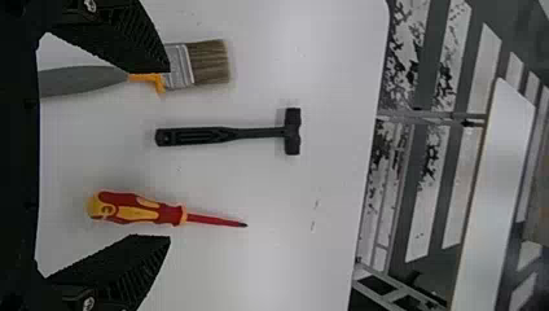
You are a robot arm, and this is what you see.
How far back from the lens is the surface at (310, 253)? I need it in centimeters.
roughly 50.0 cm
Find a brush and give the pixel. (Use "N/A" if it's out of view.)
(207, 62)
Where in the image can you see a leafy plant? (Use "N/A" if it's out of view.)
N/A
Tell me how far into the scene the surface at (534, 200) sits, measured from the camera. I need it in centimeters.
roughly 489.9 cm
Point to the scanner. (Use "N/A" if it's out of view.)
N/A
